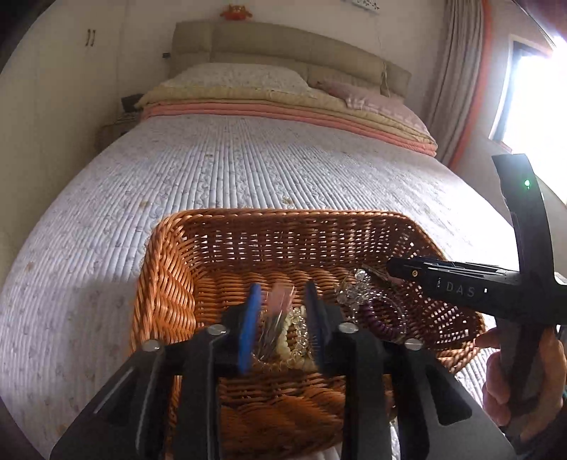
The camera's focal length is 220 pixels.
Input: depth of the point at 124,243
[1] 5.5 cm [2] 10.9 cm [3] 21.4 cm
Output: 3
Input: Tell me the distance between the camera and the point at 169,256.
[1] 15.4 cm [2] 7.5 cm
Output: 1
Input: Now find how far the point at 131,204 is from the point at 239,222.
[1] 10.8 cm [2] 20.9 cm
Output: 2
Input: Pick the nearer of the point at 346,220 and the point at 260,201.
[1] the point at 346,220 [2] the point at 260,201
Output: 1
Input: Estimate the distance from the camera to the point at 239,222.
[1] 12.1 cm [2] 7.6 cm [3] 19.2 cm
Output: 3
